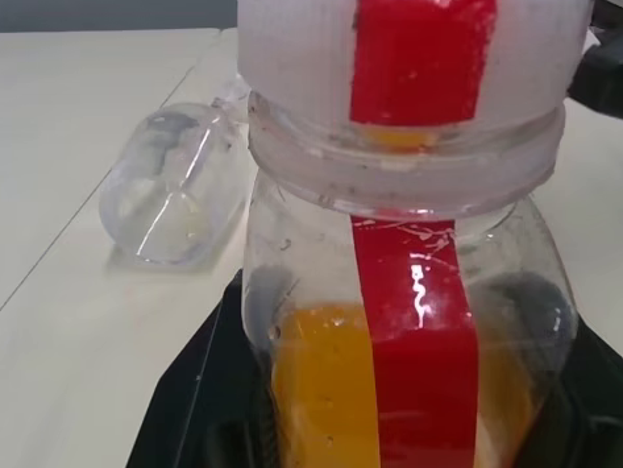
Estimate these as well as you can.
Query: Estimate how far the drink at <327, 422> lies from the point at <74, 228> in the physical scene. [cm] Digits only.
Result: 29.0
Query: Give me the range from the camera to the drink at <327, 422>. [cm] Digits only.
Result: 6.2
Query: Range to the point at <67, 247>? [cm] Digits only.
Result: 29.9
